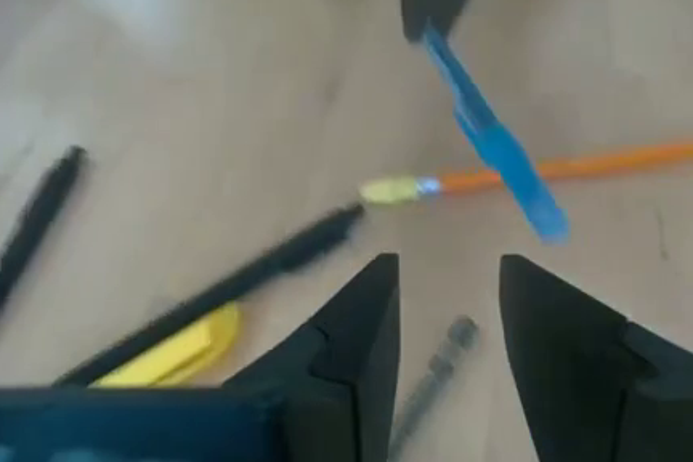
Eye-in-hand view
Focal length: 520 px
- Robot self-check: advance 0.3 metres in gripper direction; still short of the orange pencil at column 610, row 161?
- No
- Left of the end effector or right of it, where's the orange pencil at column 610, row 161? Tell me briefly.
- My answer: right.
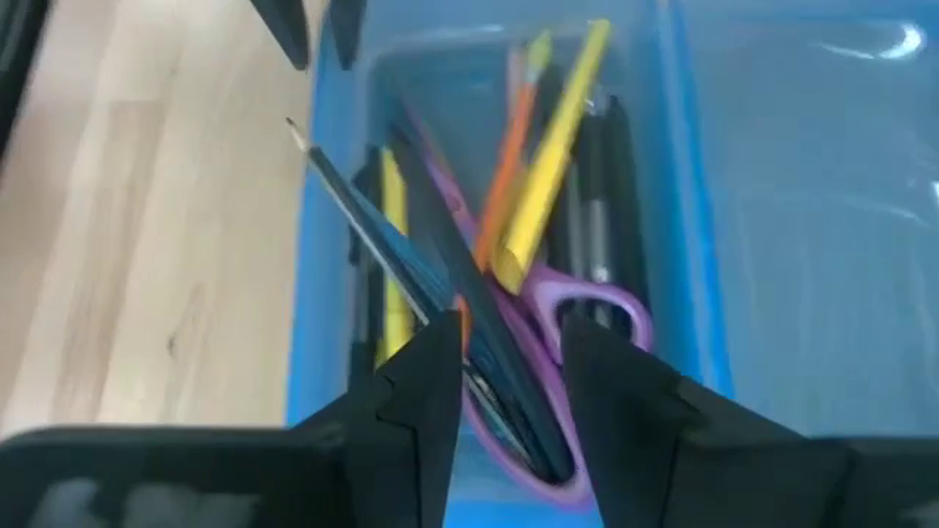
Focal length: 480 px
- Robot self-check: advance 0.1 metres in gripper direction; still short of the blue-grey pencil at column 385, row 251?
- No
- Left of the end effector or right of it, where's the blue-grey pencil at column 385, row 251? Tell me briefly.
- My answer: left.
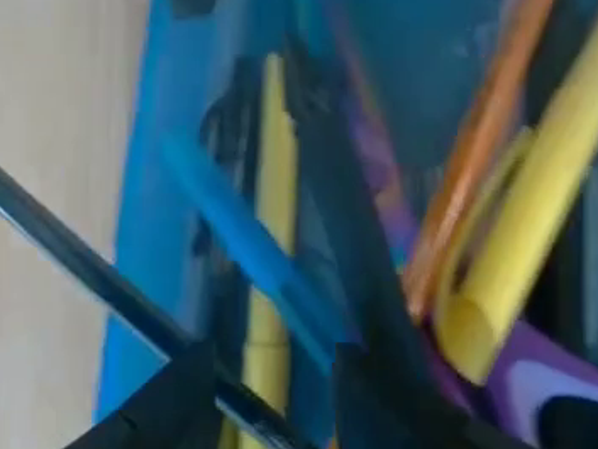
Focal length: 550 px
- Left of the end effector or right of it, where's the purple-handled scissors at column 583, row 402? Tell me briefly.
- My answer: right.
